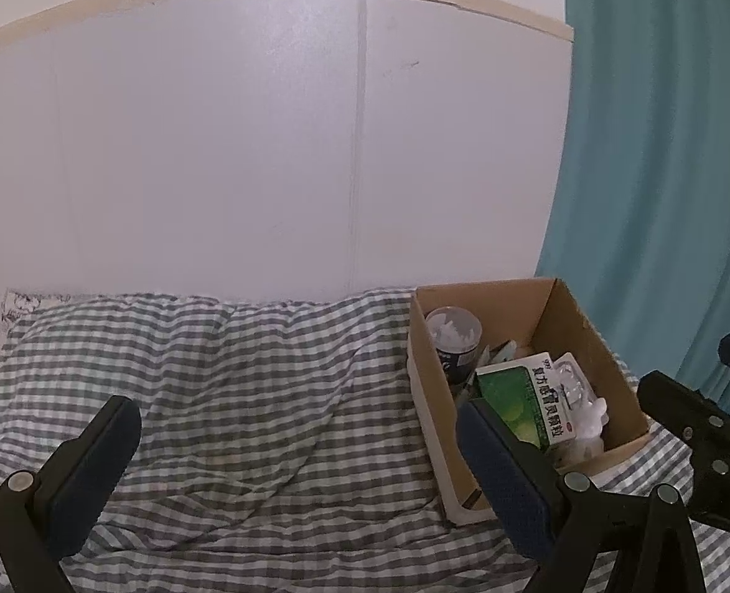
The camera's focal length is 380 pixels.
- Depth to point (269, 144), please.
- About 16 inches.
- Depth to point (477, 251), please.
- About 22 inches.
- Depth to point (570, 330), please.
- About 15 inches.
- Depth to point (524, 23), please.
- About 15 inches.
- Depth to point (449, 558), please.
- About 10 inches.
